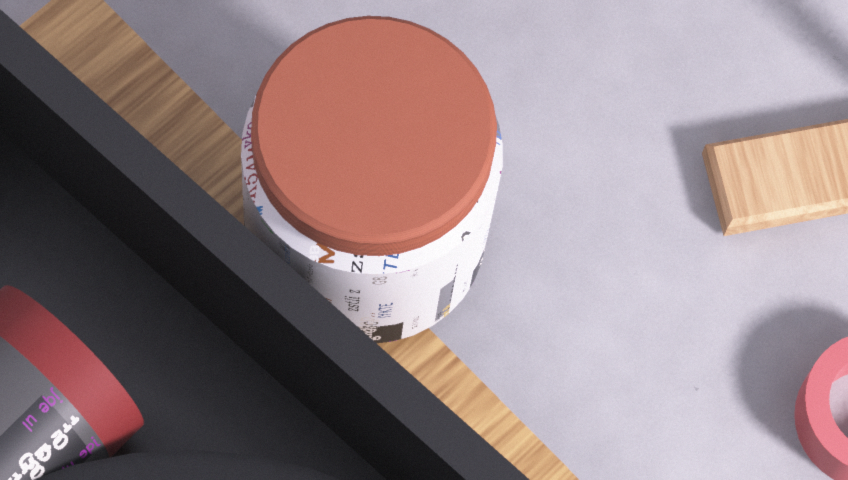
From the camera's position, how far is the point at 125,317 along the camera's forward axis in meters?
0.838

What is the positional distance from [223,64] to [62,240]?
0.082 meters

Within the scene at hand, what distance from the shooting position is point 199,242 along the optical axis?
30.42 inches

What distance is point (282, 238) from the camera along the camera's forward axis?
0.774m

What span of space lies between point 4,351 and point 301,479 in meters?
0.096

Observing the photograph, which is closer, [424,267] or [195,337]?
[424,267]

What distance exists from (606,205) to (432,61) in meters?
0.114

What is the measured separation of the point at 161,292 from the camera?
2.761 feet

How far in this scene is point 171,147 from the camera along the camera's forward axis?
0.862 meters

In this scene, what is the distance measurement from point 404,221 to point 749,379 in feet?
0.497

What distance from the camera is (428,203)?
0.759 m

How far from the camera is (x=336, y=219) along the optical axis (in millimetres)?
755

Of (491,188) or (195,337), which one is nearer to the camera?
(491,188)

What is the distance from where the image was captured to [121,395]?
30.67 inches

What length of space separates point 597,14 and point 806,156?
88 millimetres

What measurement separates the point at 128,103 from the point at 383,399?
166mm

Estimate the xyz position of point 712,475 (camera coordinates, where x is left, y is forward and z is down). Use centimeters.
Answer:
(-9.2, 83.4, 7.5)

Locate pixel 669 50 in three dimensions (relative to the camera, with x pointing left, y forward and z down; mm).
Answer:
(-83, 884, -64)

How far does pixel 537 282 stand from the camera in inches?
33.58

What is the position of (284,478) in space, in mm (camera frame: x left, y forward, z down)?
(42, 778, 71)

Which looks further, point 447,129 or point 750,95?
point 750,95
